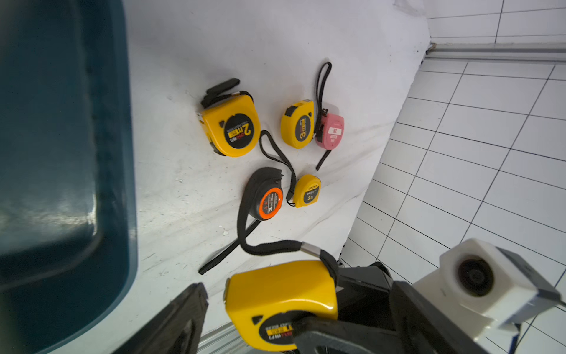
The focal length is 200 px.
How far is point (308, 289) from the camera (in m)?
0.110
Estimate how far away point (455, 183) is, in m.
0.571
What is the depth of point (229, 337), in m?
0.401
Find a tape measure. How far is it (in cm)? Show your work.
Pixel: (228, 118)
Opposite edges: (204, 131), (255, 108)
Size in pixels = √((255 - 204)² + (131 - 108)²) = 56 px
True size ≈ 5.8 cm
Depth = focal length × true size / size in pixels = 200 × 5.8 / 56 = 20.7 cm
